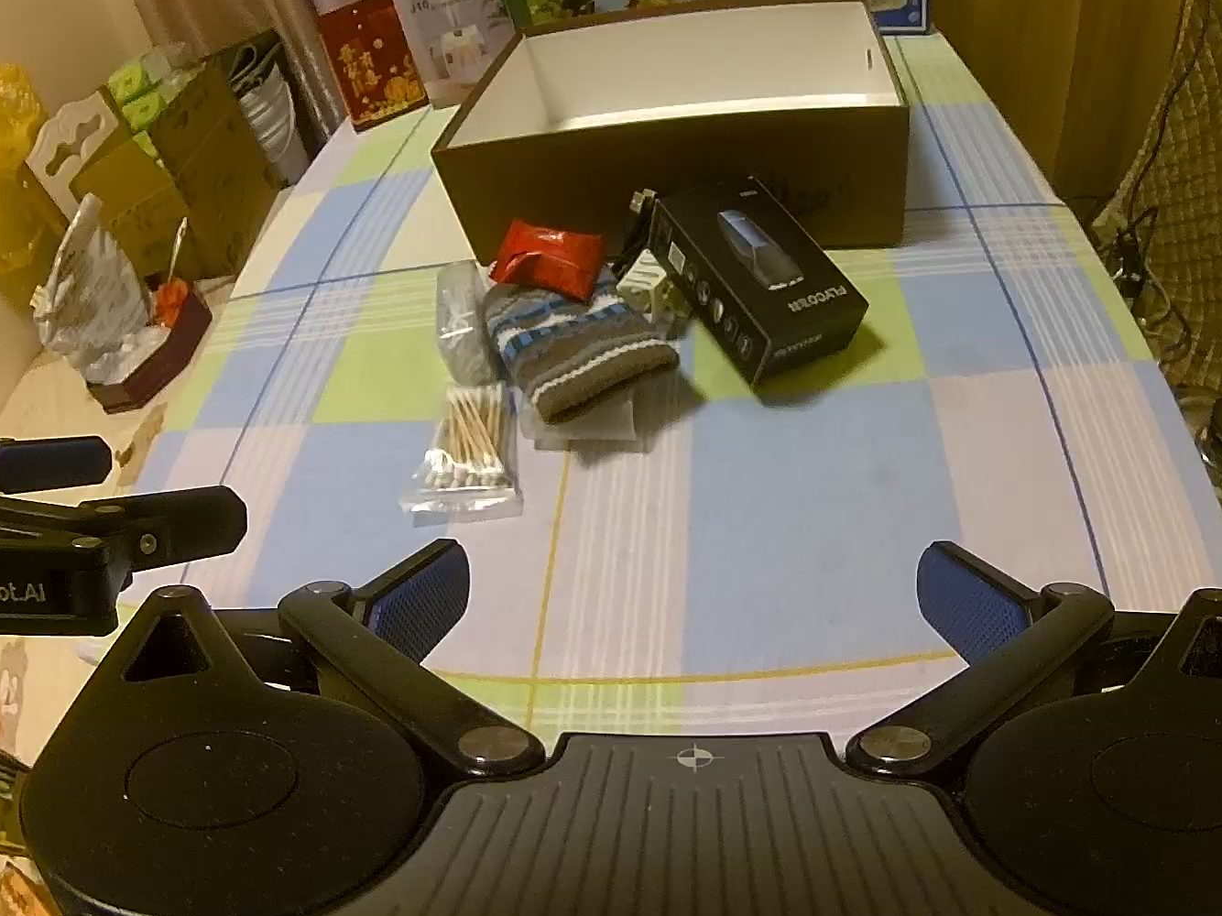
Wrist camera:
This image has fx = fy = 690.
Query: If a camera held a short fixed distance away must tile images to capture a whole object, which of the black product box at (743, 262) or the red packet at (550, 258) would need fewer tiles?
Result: The red packet
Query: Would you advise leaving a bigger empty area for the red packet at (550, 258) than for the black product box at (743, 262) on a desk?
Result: No
